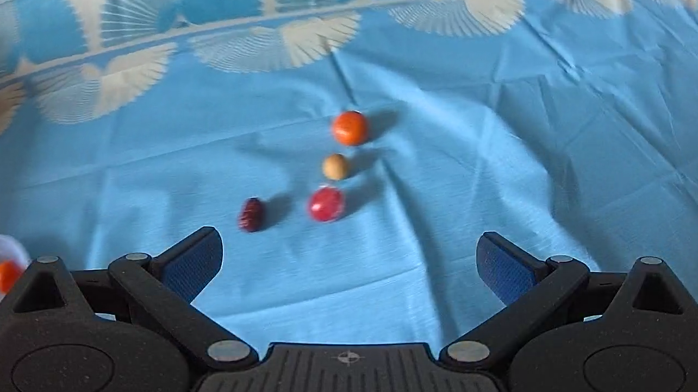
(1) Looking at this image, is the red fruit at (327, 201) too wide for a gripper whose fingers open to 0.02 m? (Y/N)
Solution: Y.
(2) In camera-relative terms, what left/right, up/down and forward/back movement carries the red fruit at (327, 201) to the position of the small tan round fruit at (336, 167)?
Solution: Right 0.007 m, up 0.027 m, forward 0.035 m.
